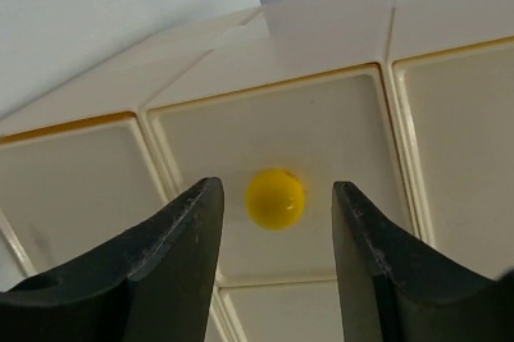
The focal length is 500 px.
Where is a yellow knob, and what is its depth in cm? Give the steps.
Location: (273, 200)
Edges: (275, 168), (275, 229)
Size in the image = 229 - 168 = 61 px
True size ≈ 2.0 cm
Distance = focal length * true size / size in the image = 500 * 2.0 / 61 = 16.4 cm
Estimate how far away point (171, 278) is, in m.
0.092
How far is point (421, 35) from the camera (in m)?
0.143
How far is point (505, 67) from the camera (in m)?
0.137
